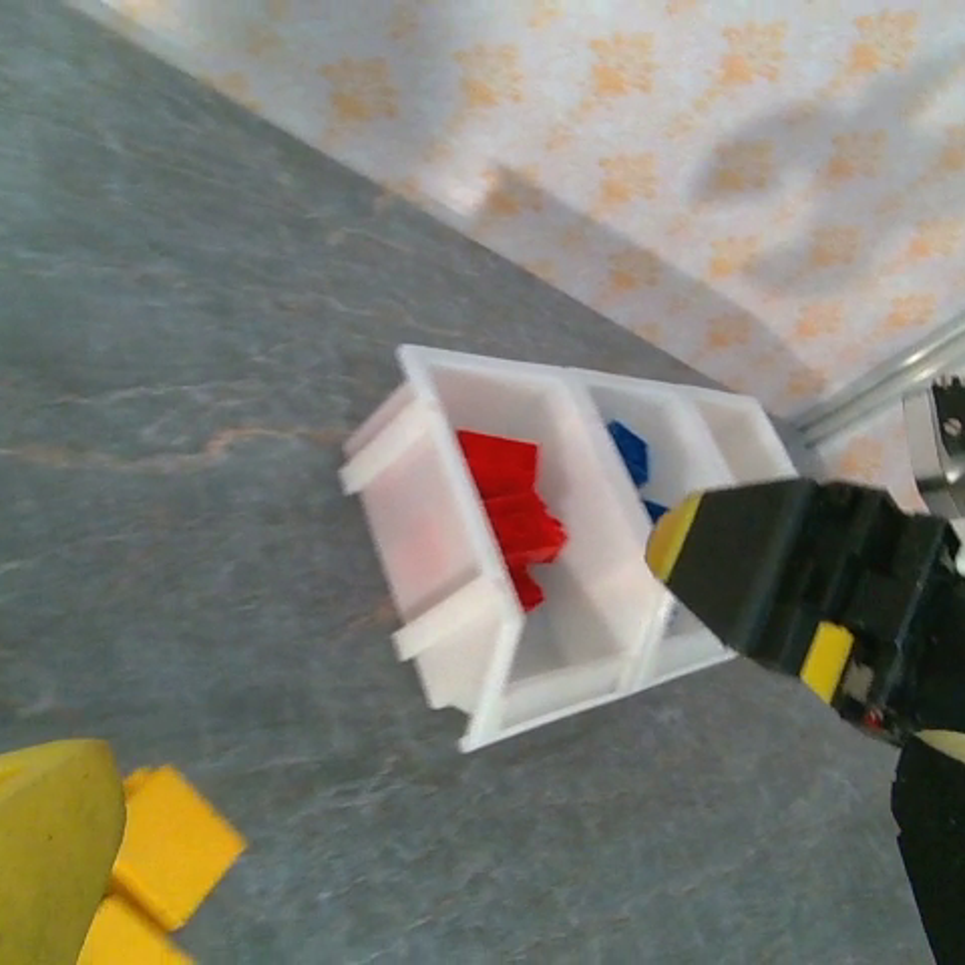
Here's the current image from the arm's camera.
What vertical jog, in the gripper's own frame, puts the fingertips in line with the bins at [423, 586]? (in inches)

Move the gripper 5.3 in down.

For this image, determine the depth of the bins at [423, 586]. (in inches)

I'd say 14.8 in.

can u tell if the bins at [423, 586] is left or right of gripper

My answer: left.

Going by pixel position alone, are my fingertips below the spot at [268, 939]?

No.

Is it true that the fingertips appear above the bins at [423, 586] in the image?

No.

